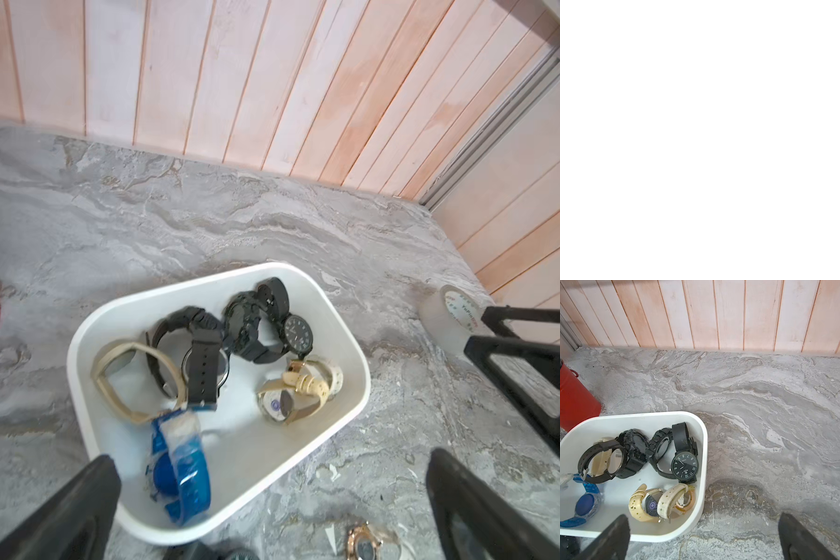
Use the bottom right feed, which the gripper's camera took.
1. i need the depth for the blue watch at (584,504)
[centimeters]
27.4 cm
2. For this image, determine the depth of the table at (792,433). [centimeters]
29.4 cm
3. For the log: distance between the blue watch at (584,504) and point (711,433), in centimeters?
22.7 cm
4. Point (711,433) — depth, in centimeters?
32.6 cm
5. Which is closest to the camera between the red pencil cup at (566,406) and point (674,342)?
the red pencil cup at (566,406)
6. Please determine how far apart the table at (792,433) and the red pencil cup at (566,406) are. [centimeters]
42.8 cm
